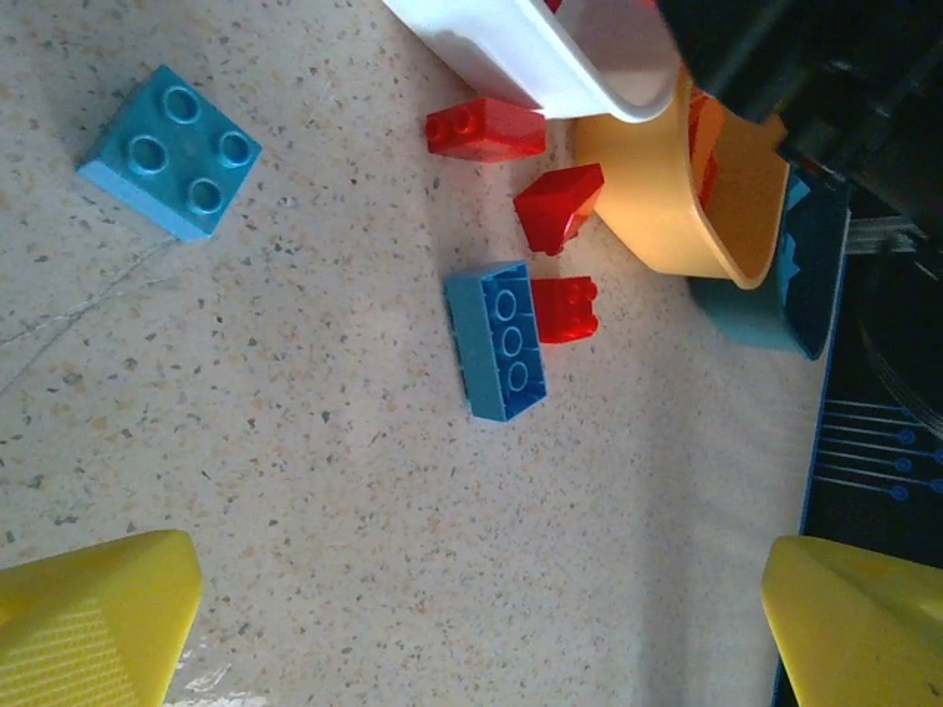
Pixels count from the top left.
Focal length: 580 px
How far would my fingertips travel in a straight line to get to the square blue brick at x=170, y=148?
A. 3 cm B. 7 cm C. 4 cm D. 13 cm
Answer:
D.
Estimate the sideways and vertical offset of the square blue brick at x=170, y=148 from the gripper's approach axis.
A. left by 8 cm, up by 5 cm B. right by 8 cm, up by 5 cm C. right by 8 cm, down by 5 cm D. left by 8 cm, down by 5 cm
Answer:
A.
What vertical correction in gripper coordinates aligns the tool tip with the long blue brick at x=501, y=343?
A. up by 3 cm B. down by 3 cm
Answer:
B.
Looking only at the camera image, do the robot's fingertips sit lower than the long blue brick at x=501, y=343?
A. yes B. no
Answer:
A.
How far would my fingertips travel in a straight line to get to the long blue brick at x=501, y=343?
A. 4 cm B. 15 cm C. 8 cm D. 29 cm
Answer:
B.
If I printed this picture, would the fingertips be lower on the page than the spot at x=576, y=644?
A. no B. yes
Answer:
A.
